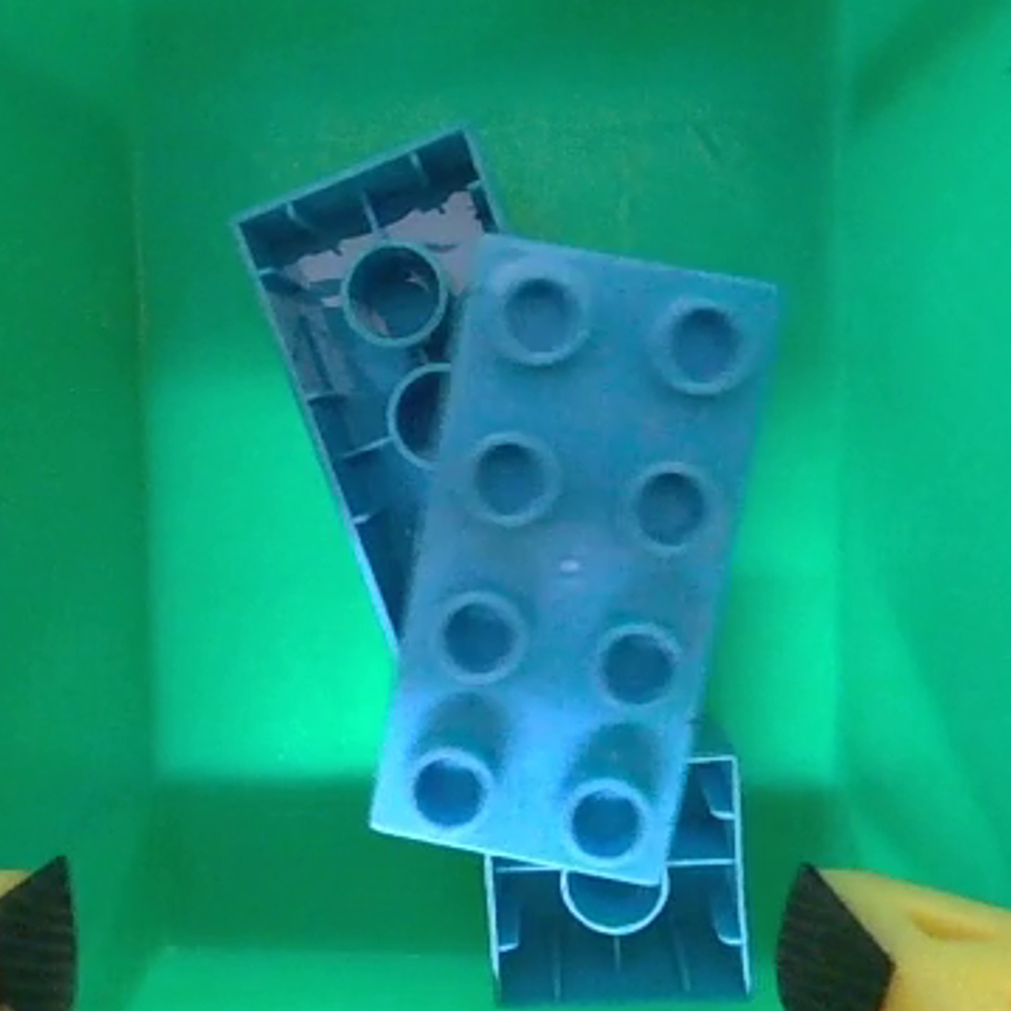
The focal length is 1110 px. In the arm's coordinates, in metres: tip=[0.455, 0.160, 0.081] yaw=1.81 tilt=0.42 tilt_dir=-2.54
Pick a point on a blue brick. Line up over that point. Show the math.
Blue brick: at (575, 939)
Spot straight below the gripper: (458, 826)
Offset right in the image ≈ 0.013 m
Offset up in the image ≈ -0.023 m
Image right, in the arm's axes = (cos(yaw), sin(yaw)) = (cos(1.81), sin(1.81)) = (-0.237, 0.972)
Image up, in the arm's axes = (-sin(yaw), cos(yaw)) = (-0.972, -0.237)
Move = offset right × image right + offset up × image up = 0.013 × (-0.237, 0.972) + (-0.023) × (-0.972, -0.237) = (0.019, 0.018) m
New position = tip + move = (0.455, 0.160) + (0.019, 0.018) = (0.474, 0.178) m
Length of the move = √(0.019² + 0.018²) = 0.026 m
Already lined up (within 0.02 m)? 0.026 ≥ 0.02, so no
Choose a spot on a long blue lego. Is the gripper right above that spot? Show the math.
Long blue lego: at (606, 390)
Spot straight below the gripper: (458, 826)
Offset right in the image ≈ 0.015 m
Offset up in the image ≈ 0.047 m
Image right, in the arm's axes = (cos(yaw), sin(yaw)) = (cos(1.81), sin(1.81)) = (-0.237, 0.972)
Image up, in the arm's axes = (-sin(yaw), cos(yaw)) = (-0.972, -0.237)
Move = offset right × image right + offset up × image up = 0.015 × (-0.237, 0.972) + 0.047 × (-0.972, -0.237) = (-0.049, 0.003) m
New position = tip + move = (0.455, 0.160) + (-0.049, 0.003) = (0.406, 0.163) m
Length of the move = √((-0.049)² + 0.003²) = 0.049 m
Lined up (within 0.02 m)? 0.049 ≥ 0.02, so no
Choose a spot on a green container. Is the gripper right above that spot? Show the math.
Green container: at (958, 80)
Spot straight below the gripper: (458, 826)
Offset right in the image ≈ 0.048 m
Offset up in the image ≈ 0.076 m
Image right, in the arm's axes = (cos(yaw), sin(yaw)) = (cos(1.81), sin(1.81)) = (-0.237, 0.972)
Image up, in the arm's axes = (-sin(yaw), cos(yaw)) = (-0.972, -0.237)
Move = offset right × image right + offset up × image up = 0.048 × (-0.237, 0.972) + 0.076 × (-0.972, -0.237) = (-0.085, 0.029) m
New position = tip + move = (0.455, 0.160) + (-0.085, 0.029) = (0.370, 0.189) m
Length of the move = √((-0.085)² + 0.029²) = 0.090 m
Lined up (within 0.02 m)? 0.090 ≥ 0.02, so no
